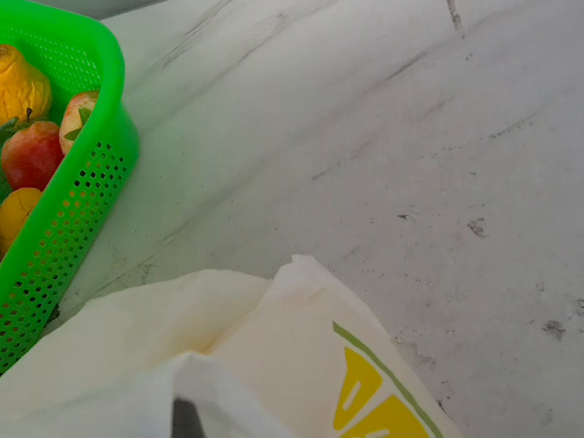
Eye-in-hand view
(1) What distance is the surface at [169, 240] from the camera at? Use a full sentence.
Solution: The depth of the surface at [169, 240] is 0.35 meters.
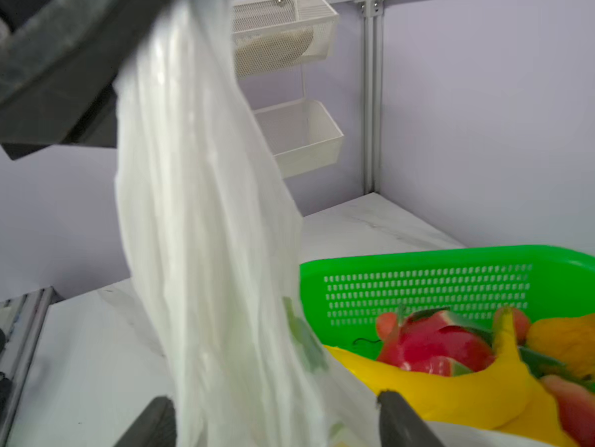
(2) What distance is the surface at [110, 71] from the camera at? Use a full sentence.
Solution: The depth of the surface at [110, 71] is 0.06 meters.
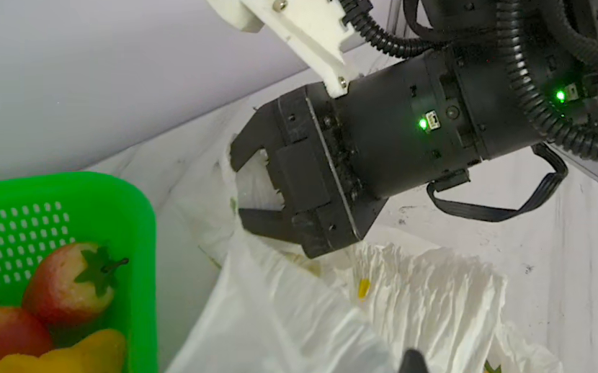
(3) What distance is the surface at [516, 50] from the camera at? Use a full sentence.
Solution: The depth of the surface at [516, 50] is 0.15 meters.
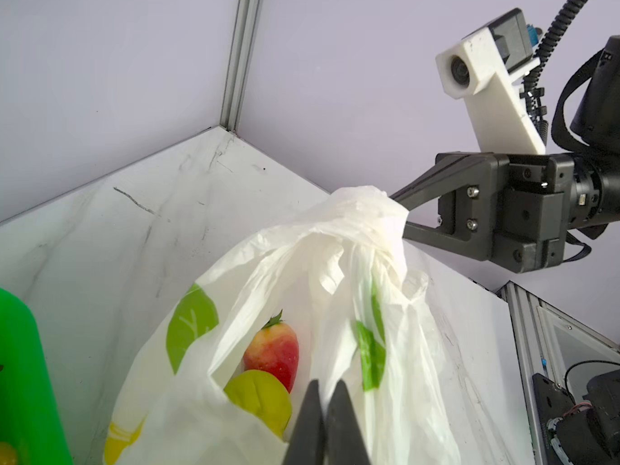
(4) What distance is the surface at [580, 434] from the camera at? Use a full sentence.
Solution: The depth of the surface at [580, 434] is 0.38 meters.
